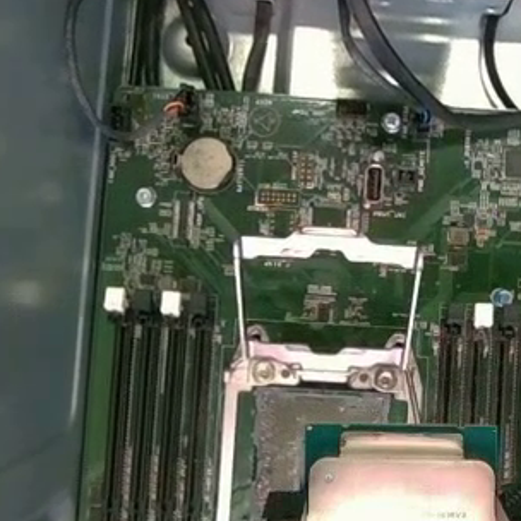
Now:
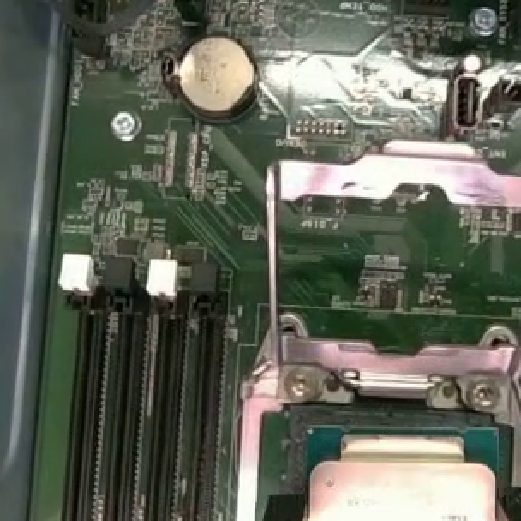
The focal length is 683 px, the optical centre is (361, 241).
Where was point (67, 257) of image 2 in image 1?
[109, 290]
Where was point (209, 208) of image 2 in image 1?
[203, 253]
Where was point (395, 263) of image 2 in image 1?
[328, 290]
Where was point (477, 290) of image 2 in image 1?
[385, 309]
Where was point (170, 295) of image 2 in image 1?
[176, 314]
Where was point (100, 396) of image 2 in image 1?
[129, 380]
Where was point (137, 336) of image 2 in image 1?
[154, 340]
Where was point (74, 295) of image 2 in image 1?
[113, 314]
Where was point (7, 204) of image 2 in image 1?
[70, 255]
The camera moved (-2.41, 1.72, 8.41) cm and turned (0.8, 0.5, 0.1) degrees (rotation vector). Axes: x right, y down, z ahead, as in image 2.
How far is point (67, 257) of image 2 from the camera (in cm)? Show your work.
Same point in image 1: (109, 290)
Lens distortion: small
Without the rotation = (109, 290) rotated by (-0.8, -0.5, -0.1) degrees = (102, 300)
Shift in y = 300 - 257 = 43 px
Pixels from centre = 300 - 241 = 59 px
Depth = (focal length * move down - pixels from centre * move ahead) / shift = (683 * 1.72 - 59 * 8.41) / 43 = (1174.76 - 496.19) / 43 = 678.57 / 43 = 15.8 cm
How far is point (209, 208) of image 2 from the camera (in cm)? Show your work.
Same point in image 1: (203, 253)
Lens distortion: small
Without the rotation = (203, 253) rotated by (-0.8, -0.5, -0.1) degrees = (197, 263)
Shift in y = 263 - 208 = 55 px
Pixels from centre = 263 - 241 = 22 px
Depth = (focal length * move down - pixels from centre * move ahead) / shift = (683 * 1.72 - 22 * 8.41) / 55 = (1174.76 - 185.02) / 55 = 989.74 / 55 = 18.0 cm
